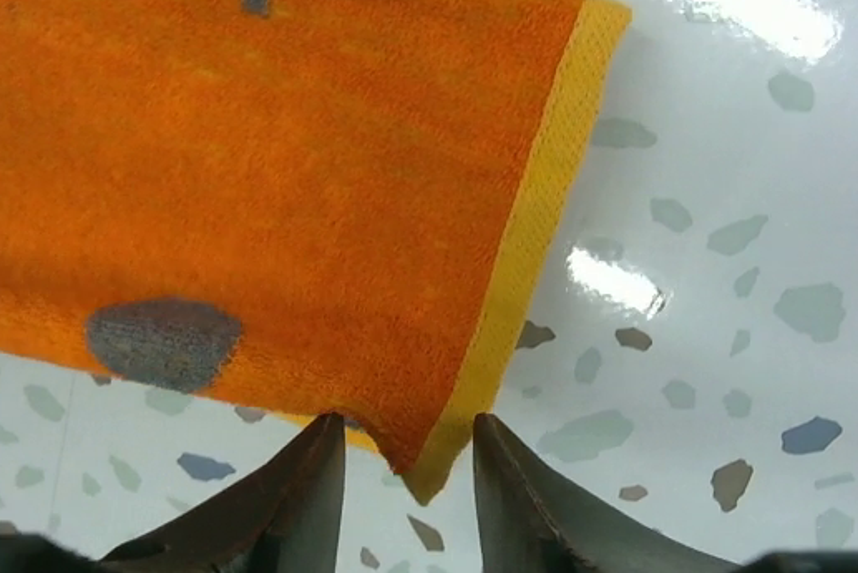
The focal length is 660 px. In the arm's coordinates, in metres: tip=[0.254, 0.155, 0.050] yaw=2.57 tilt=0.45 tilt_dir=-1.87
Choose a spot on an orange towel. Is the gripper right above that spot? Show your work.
Orange towel: pixel (243, 173)
Spot straight below the gripper: (414, 399)
Offset right in the image ≈ -0.043 m
Offset up in the image ≈ 0.052 m
Image right, in the arm's axes = (cos(yaw), sin(yaw)) = (cos(2.57), sin(2.57)) = (-0.841, 0.541)
Image up, in the arm's axes = (-sin(yaw), cos(yaw)) = (-0.541, -0.841)
Move = offset right · image right + offset up · image up = -0.043 · (-0.841, 0.541) + 0.052 · (-0.541, -0.841) = (0.008, -0.067) m
Goal = tip + move = (0.254, 0.155) + (0.008, -0.067) = (0.262, 0.088) m
Length of the move = √(0.008² + (-0.067)²) = 0.067 m
Lined up (within 0.02 m)? 0.067 ≥ 0.02, so no
